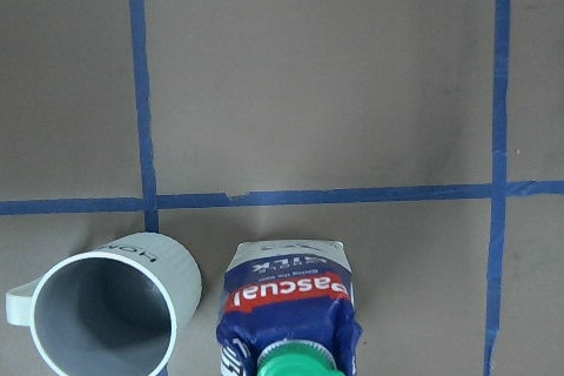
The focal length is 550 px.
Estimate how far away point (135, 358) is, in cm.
35.0
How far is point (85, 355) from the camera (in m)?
0.340
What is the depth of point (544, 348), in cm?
39.8
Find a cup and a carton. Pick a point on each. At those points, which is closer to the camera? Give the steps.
Cup: at (103, 320), depth ≈ 38.8 cm
Carton: at (289, 371), depth ≈ 23.3 cm
Compare the depths: 23.3 < 38.8
Closer: carton
